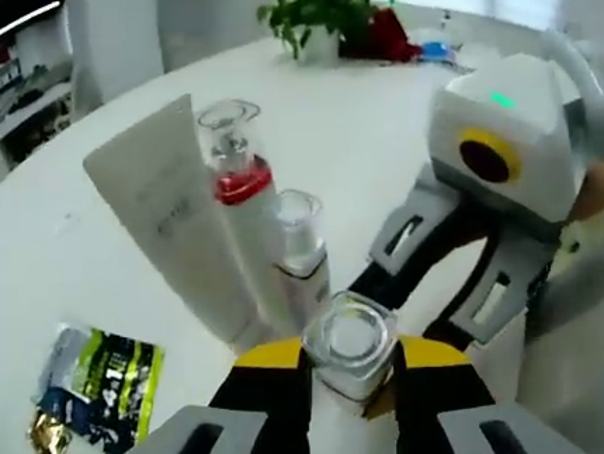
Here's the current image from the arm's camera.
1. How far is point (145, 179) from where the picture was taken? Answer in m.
0.114 m
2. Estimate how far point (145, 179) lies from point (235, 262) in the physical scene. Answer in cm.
8.5 cm
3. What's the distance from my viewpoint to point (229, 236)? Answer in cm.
18.0 cm
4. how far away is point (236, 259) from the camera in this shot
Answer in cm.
18.6 cm
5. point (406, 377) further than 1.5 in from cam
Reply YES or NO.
YES
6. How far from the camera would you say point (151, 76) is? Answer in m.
2.423 m
